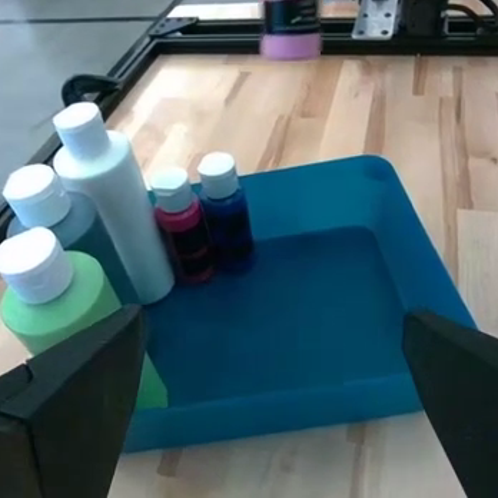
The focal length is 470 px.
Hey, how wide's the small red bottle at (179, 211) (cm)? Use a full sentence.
The real width of the small red bottle at (179, 211) is roughly 3.3 cm.

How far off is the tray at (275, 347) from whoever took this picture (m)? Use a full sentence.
The estimated depth of the tray at (275, 347) from the camera is 0.334 m.

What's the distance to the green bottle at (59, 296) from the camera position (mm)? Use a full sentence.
The green bottle at (59, 296) has a depth from the camera of 207 mm.

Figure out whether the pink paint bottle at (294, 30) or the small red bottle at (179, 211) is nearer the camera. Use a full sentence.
Comparing how far the small red bottle at (179, 211) and the pink paint bottle at (294, 30) are from the camera, the nearer is the pink paint bottle.

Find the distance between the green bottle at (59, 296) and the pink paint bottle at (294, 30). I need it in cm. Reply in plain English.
Straight-line distance, the green bottle at (59, 296) to the pink paint bottle at (294, 30): 18.7 cm.

